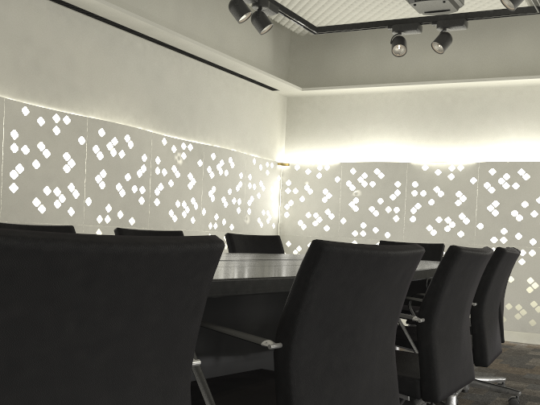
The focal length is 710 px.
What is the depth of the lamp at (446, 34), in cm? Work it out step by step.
Edge pixels: (466, 19), (435, 51)
Physical span ≈ 26.5 cm
Apparent span = √((466 - 435)² + (51 - 19)²) = 45 px
Depth = focal length · physical span / apparent span = 710 · 26.5 / 45 = 418.1 cm
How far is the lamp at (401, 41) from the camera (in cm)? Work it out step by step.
Edge pixels: (400, 24), (400, 57)
Physical span ≈ 20.1 cm
Apparent span = 57 - 24 = 33 px
Depth = focal length · physical span / apparent span = 710 · 20.1 / 33 = 432.5 cm
